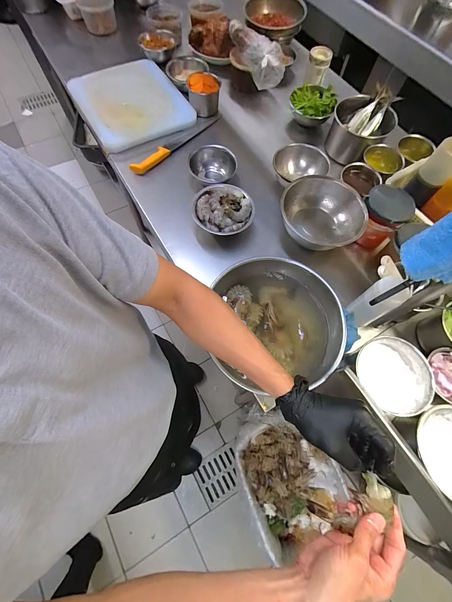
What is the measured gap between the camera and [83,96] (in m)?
0.982

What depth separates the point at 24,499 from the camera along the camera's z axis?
0.233 meters

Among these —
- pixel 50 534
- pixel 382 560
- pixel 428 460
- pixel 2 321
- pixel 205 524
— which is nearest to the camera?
pixel 2 321

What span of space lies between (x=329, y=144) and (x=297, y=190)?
0.301 meters

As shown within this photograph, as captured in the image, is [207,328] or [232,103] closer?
[207,328]

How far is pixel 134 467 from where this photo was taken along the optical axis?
15.31 inches

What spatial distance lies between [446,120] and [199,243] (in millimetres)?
1004

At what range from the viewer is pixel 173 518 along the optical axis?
1.225m

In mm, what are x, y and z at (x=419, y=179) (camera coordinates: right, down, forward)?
(542, -340, 744)

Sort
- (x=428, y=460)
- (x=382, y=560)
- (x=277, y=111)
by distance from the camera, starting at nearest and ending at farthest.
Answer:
(x=382, y=560), (x=428, y=460), (x=277, y=111)

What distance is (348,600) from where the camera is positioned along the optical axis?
278 millimetres

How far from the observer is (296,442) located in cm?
90.1

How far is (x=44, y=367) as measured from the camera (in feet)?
0.773

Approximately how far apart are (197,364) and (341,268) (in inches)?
37.95

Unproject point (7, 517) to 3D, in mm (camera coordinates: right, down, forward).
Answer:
(-182, 180, 221)

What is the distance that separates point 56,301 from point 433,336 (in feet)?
2.610

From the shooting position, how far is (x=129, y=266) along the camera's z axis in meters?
0.316

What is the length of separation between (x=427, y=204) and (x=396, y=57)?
0.474 meters

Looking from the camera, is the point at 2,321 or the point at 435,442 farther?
the point at 435,442

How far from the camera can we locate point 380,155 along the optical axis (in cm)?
86.2

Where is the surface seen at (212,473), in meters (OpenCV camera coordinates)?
(-0.066, 0.837, 1.290)

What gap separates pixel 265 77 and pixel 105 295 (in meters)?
1.114

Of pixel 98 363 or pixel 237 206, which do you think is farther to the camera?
pixel 237 206
